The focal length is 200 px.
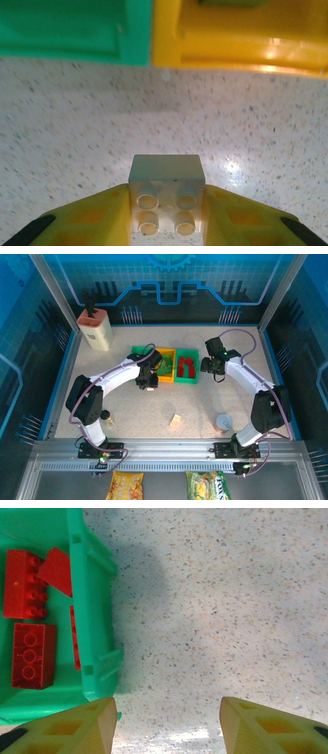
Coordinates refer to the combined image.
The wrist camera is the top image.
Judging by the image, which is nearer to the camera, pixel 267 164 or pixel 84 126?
pixel 84 126

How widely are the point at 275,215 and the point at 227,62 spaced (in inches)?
3.13

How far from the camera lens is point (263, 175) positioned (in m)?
0.180

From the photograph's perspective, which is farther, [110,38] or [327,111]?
[327,111]

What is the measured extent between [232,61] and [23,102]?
0.481 feet

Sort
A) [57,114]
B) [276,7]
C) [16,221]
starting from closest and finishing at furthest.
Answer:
[276,7], [57,114], [16,221]

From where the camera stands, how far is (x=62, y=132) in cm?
15.4

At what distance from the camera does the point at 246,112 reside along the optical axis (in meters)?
0.160

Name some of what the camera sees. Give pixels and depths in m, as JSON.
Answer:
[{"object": "cream brick", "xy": [165, 171], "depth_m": 0.091}, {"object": "yellow bin", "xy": [241, 46], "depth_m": 0.101}]

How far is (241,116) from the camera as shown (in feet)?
0.526

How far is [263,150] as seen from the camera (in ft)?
0.563

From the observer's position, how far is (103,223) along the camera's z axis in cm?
5.9

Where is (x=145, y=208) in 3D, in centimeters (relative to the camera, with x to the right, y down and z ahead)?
(-0.8, 3.7, 8.7)

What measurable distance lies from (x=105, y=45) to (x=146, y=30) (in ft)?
0.081

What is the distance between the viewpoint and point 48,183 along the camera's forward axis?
6.56 inches

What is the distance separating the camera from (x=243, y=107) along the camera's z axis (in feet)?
0.519

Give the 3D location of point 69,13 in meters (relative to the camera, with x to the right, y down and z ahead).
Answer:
(-0.045, -0.052, 0.094)

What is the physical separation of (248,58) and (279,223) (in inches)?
3.29
